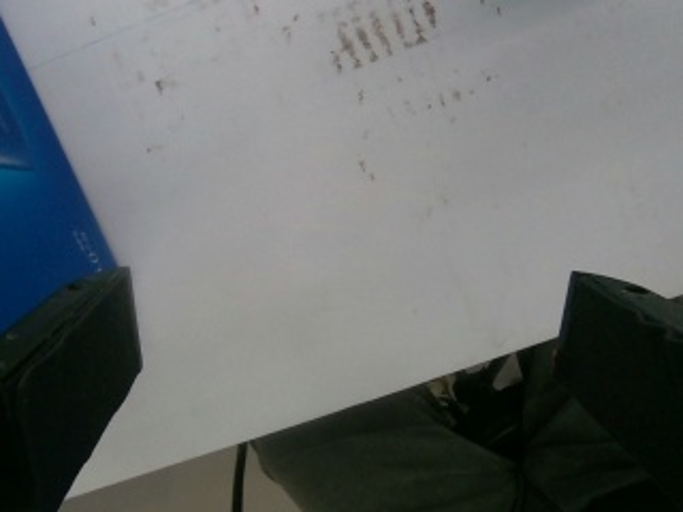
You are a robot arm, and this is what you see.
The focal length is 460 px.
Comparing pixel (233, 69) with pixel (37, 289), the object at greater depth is pixel (233, 69).
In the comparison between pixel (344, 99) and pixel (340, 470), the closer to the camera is pixel (344, 99).
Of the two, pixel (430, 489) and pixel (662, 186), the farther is pixel (430, 489).
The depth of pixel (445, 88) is 31.1 centimeters.
